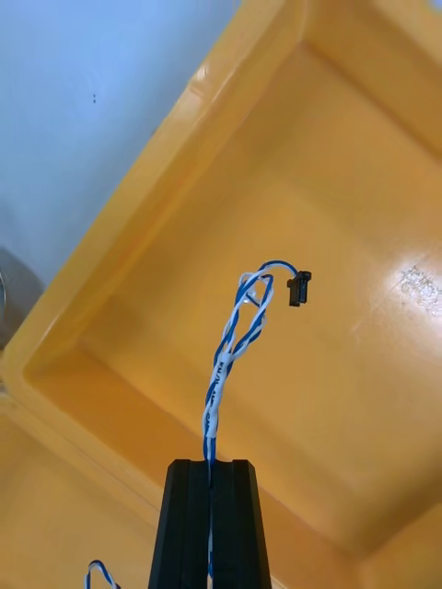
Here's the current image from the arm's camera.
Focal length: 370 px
<question>Need depth of pixel (29, 430) from the camera. Roughly is fine.</question>
<answer>9 in.</answer>
<question>What is the true 3D distance from pixel (52, 130) to pixel (105, 376)? Roughly is fine.</question>
<answer>7 in.</answer>
<question>Tell me how far into the scene pixel (146, 405) sits, measured from the camera. Roughly is fine.</question>
<answer>11 in.</answer>
<question>Camera distance of pixel (52, 130)? Roughly is fine.</question>
<answer>10 in.</answer>
<question>Which sits in front relative to the camera, pixel (407, 215) or pixel (105, 376)?</question>
<answer>Pixel (407, 215).</answer>
<question>I'd like the distance from the camera to pixel (215, 275). Roughly is fine.</question>
<answer>10 in.</answer>
